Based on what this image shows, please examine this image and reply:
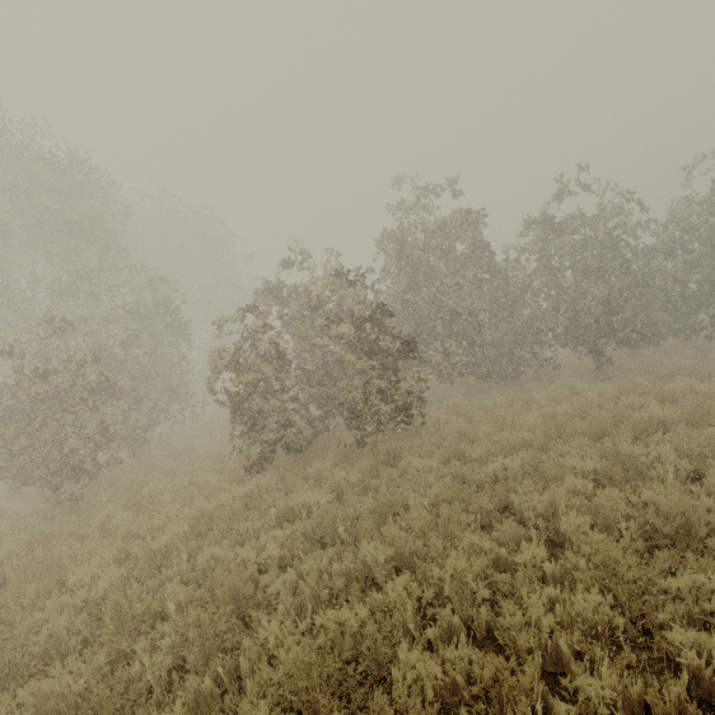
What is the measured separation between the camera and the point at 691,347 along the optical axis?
1466cm

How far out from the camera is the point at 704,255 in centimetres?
1458

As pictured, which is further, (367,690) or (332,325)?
(332,325)

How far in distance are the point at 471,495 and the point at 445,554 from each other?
68.1 inches

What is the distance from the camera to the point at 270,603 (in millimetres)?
4768

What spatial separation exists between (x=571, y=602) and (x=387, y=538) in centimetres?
238

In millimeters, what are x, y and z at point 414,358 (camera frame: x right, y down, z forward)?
(1194, 25, 8517)

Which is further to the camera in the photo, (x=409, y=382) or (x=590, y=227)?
(x=590, y=227)

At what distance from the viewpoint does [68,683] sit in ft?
12.7

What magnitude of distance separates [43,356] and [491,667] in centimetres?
1228

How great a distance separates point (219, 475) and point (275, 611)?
5727mm

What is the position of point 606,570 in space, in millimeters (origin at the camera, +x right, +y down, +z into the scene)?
(2720, 2333, 4322)

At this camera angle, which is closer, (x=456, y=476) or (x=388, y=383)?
(x=456, y=476)

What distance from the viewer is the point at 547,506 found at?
18.2ft

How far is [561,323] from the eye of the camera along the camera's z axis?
14.5 metres

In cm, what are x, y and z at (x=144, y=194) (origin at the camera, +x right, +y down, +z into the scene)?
(-1458, -1116, 2859)

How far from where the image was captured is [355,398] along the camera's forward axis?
898 cm

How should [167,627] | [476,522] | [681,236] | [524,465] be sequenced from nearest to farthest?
[167,627], [476,522], [524,465], [681,236]

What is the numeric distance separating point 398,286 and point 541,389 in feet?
18.8

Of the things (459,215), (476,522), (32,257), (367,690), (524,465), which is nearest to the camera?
(367,690)

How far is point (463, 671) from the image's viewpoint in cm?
346

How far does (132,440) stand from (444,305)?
10594 millimetres

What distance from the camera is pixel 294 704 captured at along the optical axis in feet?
10.6
